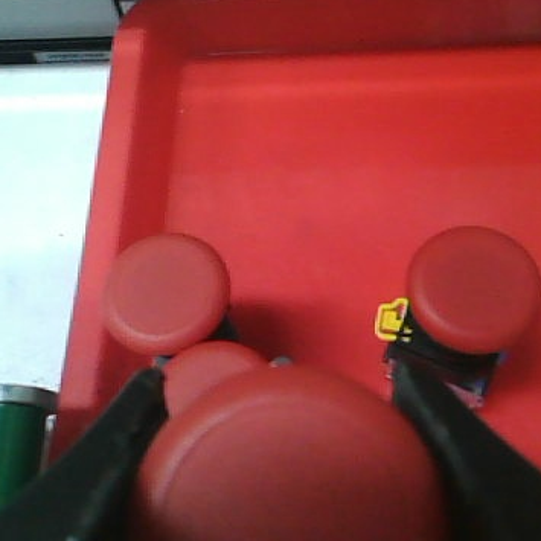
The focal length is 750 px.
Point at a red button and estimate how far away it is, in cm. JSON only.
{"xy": [474, 281], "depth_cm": 21.6}
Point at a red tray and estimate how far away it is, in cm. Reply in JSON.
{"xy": [305, 128], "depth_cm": 33.3}
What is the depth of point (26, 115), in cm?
35.3
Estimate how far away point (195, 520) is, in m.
0.081
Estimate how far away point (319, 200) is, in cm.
31.6
